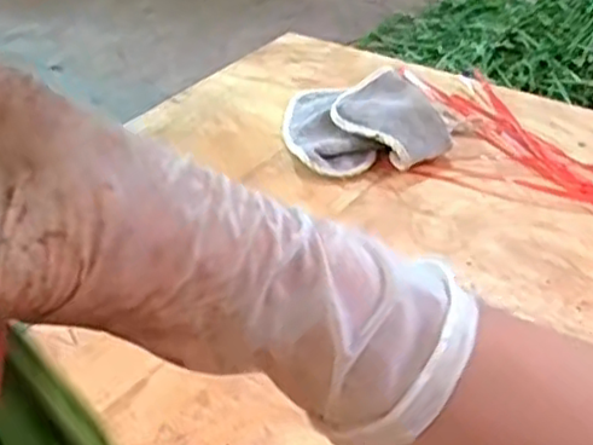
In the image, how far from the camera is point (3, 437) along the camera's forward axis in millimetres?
204

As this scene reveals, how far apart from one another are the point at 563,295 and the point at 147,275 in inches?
19.77

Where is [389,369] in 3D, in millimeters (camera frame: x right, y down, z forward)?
(24, 38, 199)

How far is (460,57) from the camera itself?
204.9cm

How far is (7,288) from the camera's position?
0.160 m

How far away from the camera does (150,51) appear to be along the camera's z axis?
8.234 ft

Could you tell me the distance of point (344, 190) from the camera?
0.748 m

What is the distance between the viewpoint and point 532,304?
1.983ft

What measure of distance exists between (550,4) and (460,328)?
6.443 feet

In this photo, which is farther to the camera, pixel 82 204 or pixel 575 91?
pixel 575 91

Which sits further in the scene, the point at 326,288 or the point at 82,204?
the point at 326,288

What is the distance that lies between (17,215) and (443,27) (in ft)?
7.245

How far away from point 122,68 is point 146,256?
2348 mm

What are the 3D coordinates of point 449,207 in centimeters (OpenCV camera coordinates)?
(14.0, -1.4, 70.6)

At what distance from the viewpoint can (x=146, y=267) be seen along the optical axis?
17.6 centimetres

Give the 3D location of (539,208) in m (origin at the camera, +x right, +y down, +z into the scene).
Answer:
(0.223, -0.013, 0.707)

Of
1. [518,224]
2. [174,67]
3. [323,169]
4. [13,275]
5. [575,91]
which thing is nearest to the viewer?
[13,275]

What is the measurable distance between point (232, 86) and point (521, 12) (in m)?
1.315

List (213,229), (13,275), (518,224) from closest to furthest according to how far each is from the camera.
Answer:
(13,275), (213,229), (518,224)

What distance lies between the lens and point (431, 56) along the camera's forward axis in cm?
212.1

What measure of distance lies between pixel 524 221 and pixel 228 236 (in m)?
0.548

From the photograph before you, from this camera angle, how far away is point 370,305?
199mm
